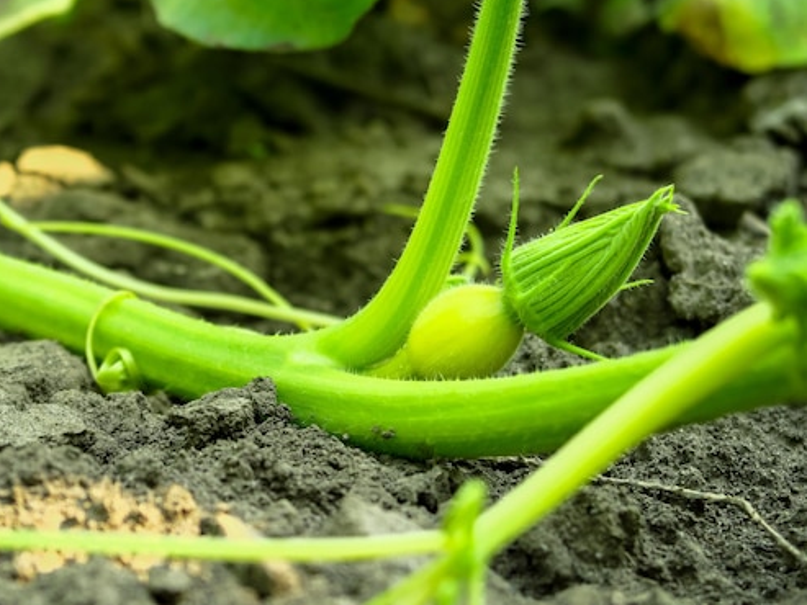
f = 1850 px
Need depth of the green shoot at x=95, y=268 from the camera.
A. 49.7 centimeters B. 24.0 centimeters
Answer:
A.
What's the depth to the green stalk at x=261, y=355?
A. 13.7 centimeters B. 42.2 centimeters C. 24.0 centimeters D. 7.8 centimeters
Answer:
B.
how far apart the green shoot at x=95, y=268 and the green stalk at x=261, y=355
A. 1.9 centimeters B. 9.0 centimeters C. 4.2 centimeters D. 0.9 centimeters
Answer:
B.
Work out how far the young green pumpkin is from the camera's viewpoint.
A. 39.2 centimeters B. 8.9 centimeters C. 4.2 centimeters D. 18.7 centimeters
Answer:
A.
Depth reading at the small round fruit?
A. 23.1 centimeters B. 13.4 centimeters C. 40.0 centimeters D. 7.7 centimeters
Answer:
C.
